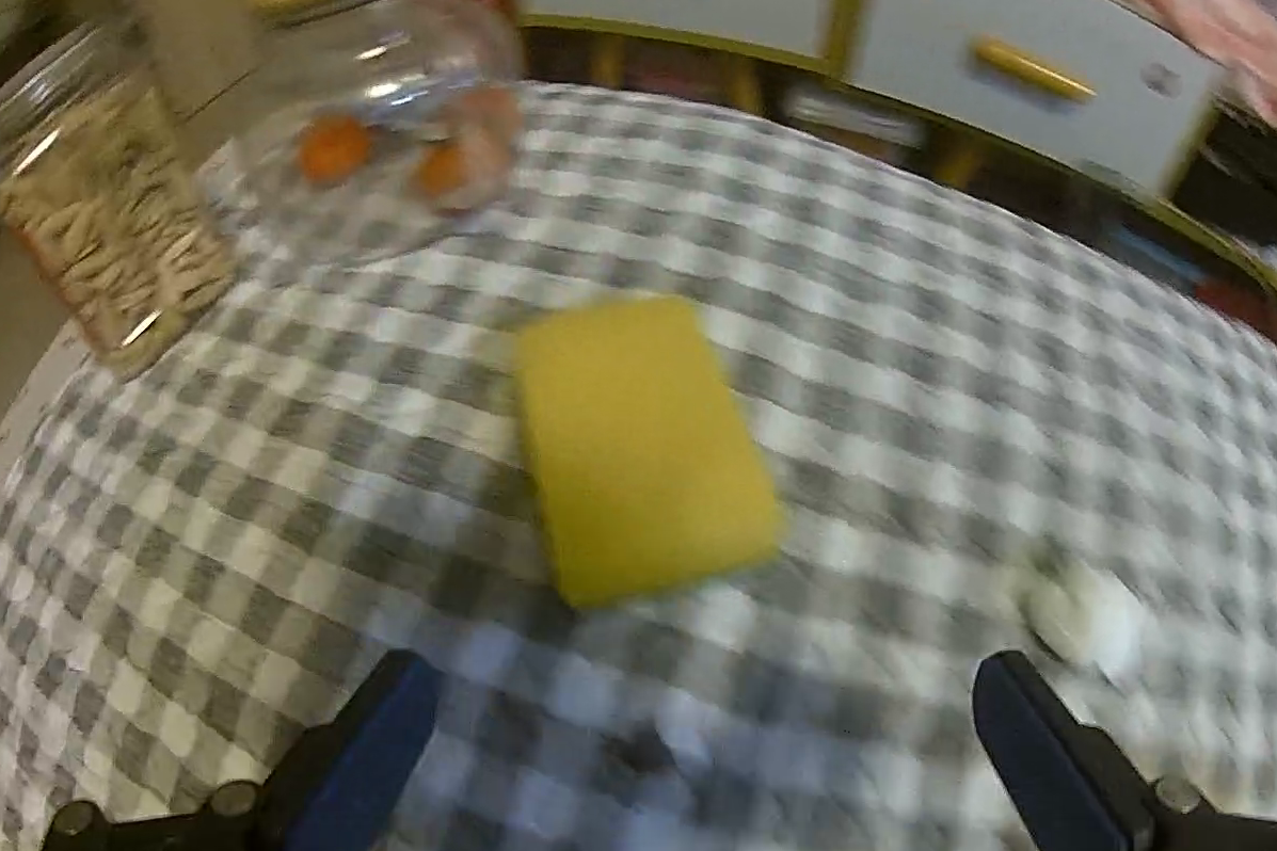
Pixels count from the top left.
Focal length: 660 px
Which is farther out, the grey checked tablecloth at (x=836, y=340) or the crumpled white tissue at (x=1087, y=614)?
the grey checked tablecloth
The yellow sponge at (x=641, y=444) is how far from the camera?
6.8 in
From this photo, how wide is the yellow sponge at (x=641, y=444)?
2.4 in
